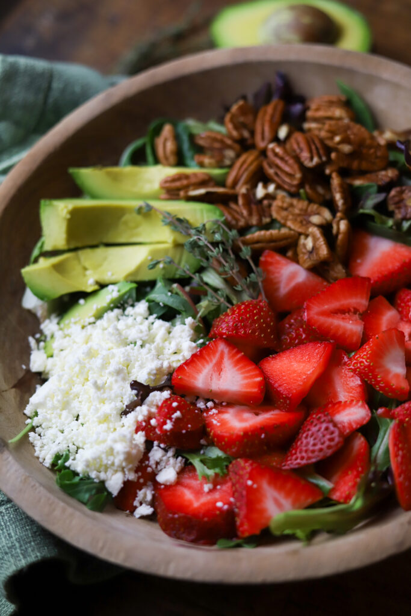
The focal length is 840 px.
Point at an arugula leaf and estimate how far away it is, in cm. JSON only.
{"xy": [358, 106], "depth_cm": 40.4}
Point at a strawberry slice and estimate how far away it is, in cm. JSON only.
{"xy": [251, 428], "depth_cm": 32.0}
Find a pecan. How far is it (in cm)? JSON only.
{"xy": [353, 146], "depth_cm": 38.2}
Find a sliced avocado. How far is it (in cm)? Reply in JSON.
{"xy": [115, 221], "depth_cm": 37.9}
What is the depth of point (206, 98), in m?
0.427
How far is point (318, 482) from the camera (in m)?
0.314
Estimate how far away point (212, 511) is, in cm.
31.4
